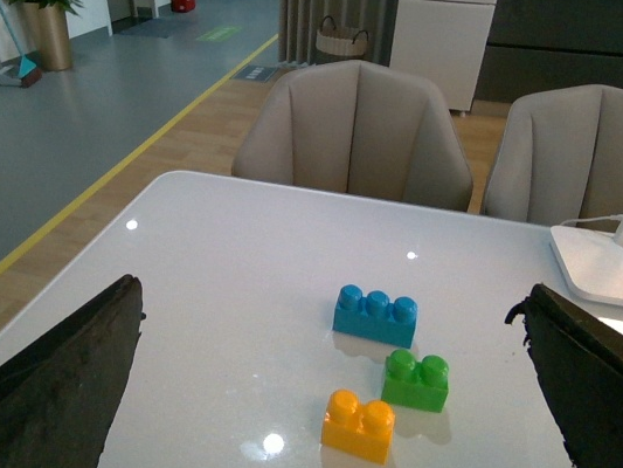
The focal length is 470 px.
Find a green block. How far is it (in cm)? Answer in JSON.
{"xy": [414, 384], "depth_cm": 46.4}
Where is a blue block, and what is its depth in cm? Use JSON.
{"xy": [375, 318], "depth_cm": 54.3}
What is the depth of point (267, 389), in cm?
50.6
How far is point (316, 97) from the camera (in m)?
0.93
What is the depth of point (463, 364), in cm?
53.7
